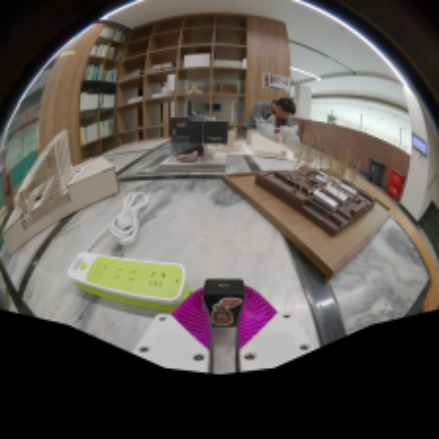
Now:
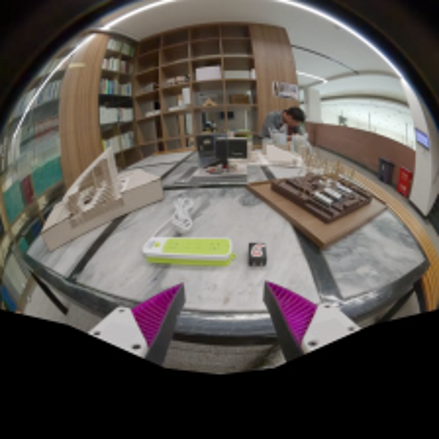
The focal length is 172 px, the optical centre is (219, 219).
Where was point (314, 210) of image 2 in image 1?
[315, 216]
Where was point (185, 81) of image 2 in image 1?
[171, 67]
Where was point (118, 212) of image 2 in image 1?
[66, 210]
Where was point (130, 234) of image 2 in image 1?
[69, 241]
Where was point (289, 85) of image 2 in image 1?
[281, 77]
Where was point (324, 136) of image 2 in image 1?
[311, 133]
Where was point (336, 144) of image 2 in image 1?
[323, 141]
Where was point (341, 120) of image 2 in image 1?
[331, 119]
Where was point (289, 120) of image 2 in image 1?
[278, 111]
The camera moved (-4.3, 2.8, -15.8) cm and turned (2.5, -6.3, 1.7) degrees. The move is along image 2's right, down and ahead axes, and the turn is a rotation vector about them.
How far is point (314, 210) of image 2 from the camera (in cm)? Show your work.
Match in image 1: (315, 216)
Lens distortion: too large to triangulate
Estimated depth ~ 47.4 cm
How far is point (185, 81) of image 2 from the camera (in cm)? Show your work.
Match in image 1: (171, 67)
Lens distortion: too large to triangulate
Estimated depth ~ 215.7 cm
